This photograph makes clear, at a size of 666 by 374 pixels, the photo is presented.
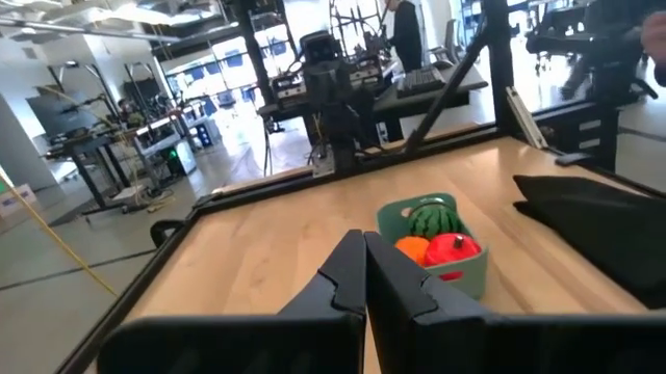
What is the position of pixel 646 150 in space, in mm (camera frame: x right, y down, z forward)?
(1801, -236, 1932)

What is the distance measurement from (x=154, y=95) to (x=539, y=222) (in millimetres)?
4781

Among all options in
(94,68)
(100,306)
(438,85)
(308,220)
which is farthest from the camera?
(94,68)

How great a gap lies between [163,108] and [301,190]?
4164 millimetres

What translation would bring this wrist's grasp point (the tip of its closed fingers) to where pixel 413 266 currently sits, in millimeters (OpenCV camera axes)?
(8, -1, -31)

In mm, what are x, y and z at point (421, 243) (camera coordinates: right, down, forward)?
(98, 60, 384)

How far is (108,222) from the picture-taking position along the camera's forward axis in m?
3.408

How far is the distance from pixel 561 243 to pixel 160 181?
4.242 metres

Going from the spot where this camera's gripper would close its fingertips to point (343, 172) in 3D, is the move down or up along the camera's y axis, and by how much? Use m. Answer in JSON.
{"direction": "up", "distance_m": 0.058}

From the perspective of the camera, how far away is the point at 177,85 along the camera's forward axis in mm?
4389

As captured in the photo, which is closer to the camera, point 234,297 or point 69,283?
point 234,297

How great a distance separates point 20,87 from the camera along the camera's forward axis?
414.3cm

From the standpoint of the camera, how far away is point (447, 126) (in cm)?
88.4

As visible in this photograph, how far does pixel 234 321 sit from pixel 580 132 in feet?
2.903

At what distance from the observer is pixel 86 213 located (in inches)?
140.45

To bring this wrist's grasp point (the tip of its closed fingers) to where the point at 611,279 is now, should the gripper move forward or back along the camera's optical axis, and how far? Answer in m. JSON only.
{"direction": "forward", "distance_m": 0.202}

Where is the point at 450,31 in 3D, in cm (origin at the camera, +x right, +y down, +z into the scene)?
(124.2, -173.2, 364.0)

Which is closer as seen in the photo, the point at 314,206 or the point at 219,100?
the point at 314,206

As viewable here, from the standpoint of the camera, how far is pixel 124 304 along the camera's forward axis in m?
0.480

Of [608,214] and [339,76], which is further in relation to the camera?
[339,76]

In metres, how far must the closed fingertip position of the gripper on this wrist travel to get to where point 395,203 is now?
0.343

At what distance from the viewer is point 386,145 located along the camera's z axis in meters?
0.857

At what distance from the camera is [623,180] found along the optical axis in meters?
0.445

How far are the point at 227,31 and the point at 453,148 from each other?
14.690ft

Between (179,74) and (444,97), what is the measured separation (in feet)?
14.739

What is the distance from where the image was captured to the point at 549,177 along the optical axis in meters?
0.461

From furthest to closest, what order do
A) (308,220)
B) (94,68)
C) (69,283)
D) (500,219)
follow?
(94,68), (69,283), (308,220), (500,219)
